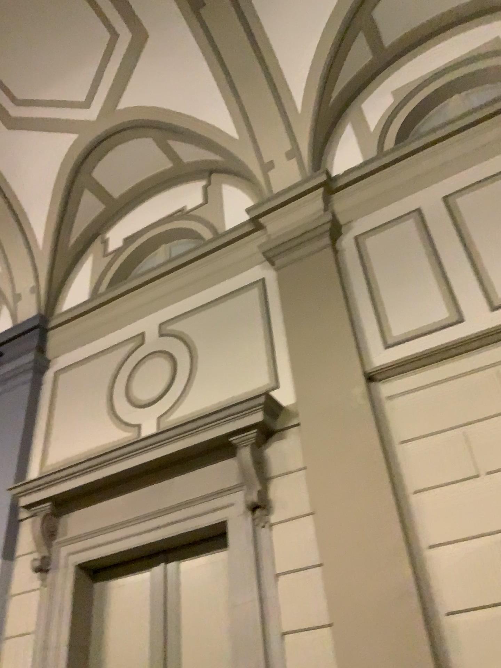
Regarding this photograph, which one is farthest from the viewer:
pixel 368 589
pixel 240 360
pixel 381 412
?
pixel 240 360

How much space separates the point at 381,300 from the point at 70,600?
3.54 metres

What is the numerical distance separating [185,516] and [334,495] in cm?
132

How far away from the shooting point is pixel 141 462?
4.61 meters

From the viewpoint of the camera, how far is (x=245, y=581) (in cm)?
405

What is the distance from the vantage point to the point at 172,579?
14.6 feet

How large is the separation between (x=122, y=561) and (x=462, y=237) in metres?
3.85

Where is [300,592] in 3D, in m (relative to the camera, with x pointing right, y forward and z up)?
(0.33, 3.62, -1.72)

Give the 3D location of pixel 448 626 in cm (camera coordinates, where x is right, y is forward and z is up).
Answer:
(111, 311, -166)

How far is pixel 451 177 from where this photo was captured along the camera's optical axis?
472 cm

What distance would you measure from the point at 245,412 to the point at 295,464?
54cm

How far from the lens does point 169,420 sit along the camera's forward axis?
4.97 meters

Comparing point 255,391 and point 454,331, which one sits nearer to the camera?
point 454,331

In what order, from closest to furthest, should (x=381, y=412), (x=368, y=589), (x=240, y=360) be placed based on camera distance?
(x=368, y=589) < (x=381, y=412) < (x=240, y=360)

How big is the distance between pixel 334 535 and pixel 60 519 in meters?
2.67

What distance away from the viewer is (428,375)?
3.92 m

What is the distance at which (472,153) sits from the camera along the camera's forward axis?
15.5ft

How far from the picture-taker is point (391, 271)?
4.55 m

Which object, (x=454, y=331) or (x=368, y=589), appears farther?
(x=454, y=331)

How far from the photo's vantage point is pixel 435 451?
11.9ft

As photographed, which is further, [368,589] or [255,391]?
[255,391]

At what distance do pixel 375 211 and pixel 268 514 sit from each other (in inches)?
108

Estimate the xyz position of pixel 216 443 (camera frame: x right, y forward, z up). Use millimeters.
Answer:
(-266, 4539, -945)
